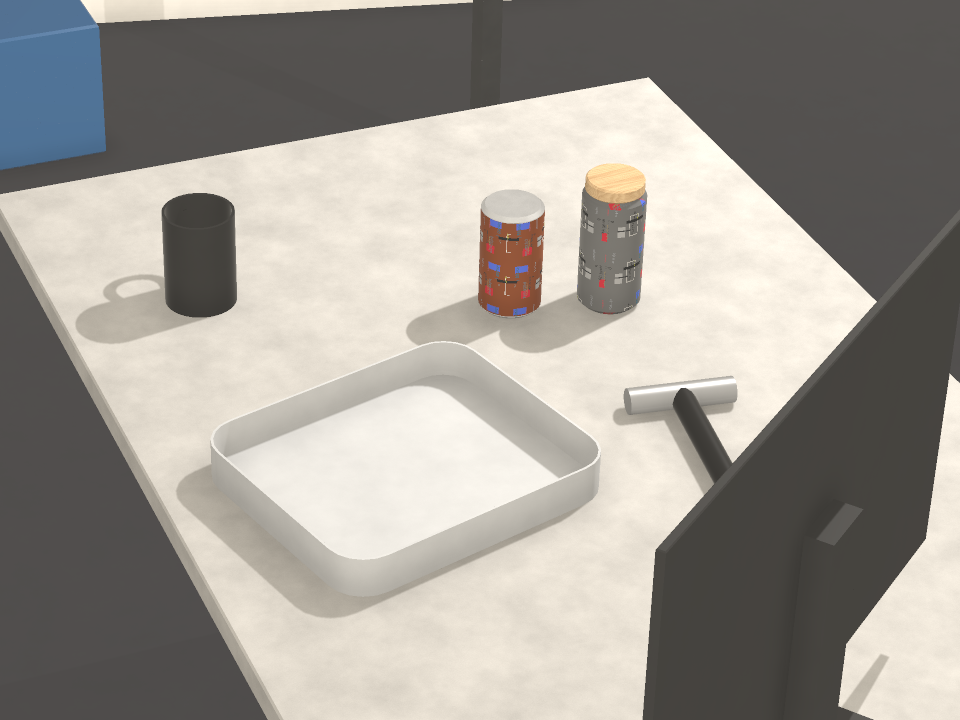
**From where the camera is, is pixel [236, 15] the more distant one compared to the mug located at [199, 254]? Yes or no?**
Yes.

**Kindly provide the distance between the tray located at [404, 466] and the can located at [511, 253]. Use m.**
0.30m.

**Who is nearer to the camera, pixel [827, 414] or the tray located at [404, 466]?**
Pixel [827, 414].

